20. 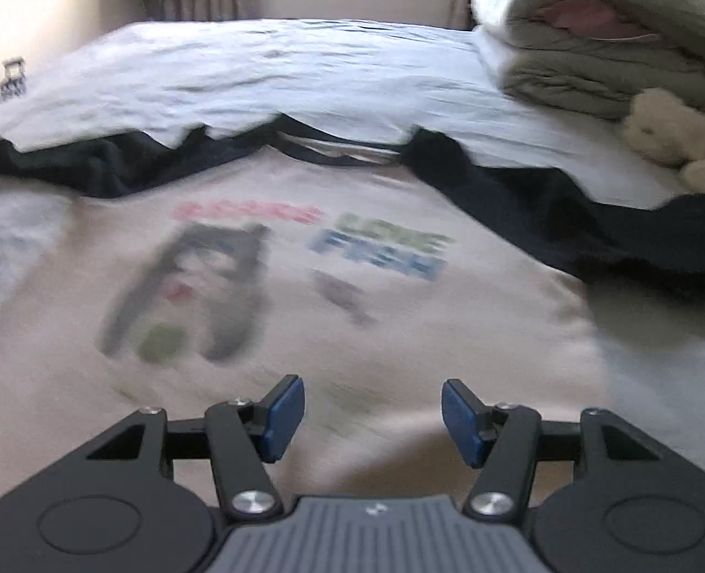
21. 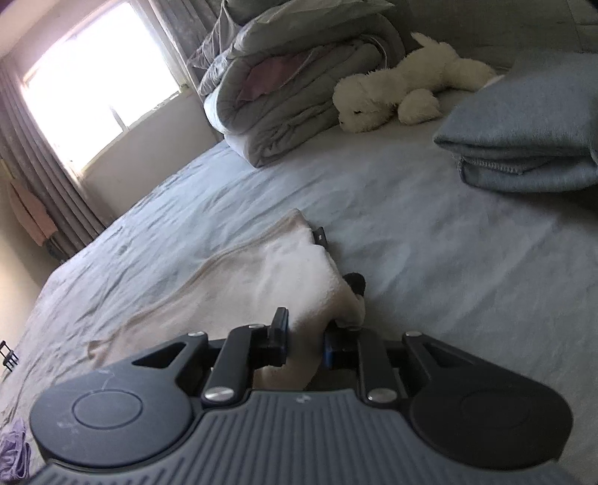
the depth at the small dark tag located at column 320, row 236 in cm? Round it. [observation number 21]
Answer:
Roughly 27 cm
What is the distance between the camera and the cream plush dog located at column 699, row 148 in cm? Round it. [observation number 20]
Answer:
Roughly 37 cm
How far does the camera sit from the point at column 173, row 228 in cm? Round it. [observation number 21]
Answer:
Roughly 57 cm
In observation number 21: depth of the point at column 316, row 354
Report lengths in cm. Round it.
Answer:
Roughly 12 cm
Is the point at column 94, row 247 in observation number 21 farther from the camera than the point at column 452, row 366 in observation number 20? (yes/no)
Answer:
Yes
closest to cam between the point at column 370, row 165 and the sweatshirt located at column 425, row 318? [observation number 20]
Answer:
The sweatshirt located at column 425, row 318
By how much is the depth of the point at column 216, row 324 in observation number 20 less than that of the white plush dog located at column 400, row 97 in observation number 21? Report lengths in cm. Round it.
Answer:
19 cm
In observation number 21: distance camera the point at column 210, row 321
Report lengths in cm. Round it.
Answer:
Roughly 25 cm
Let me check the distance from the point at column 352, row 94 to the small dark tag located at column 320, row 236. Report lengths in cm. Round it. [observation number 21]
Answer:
Roughly 31 cm
